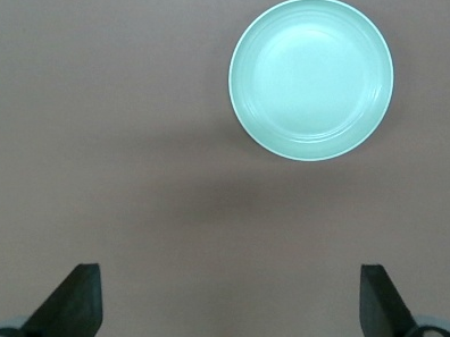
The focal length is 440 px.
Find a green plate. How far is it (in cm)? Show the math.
Pixel: (313, 76)
Edges: (230, 78), (392, 78)
Size in the image = 392 - 230 = 162 px
Real size ≈ 19.5 cm
Distance = focal length * real size / size in the image = 440 * 19.5 / 162 = 53.0 cm
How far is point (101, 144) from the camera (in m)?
0.563
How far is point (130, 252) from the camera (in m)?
0.590
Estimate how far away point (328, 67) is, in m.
0.546
